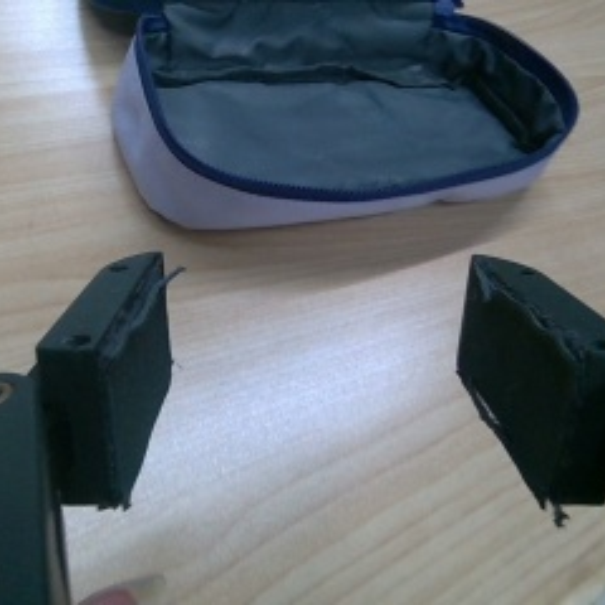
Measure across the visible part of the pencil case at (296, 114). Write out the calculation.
Real span ≈ 22.1 cm
Endpoints: (112, 114), (578, 114)
Span in pixels = 578 − 112 = 466 px
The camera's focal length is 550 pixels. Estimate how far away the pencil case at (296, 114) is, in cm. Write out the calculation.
Distance from the camera = focal length × real span ÷ span in pixels = 550 × 22.1 ÷ 466 = 26.1 cm
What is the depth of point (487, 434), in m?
0.21
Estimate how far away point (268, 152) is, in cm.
25.3
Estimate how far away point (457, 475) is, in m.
0.20
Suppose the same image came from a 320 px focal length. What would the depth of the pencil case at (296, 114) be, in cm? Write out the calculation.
Distance from the camera = focal length × real span ÷ span in pixels = 320 × 22.1 ÷ 466 = 15.2 cm
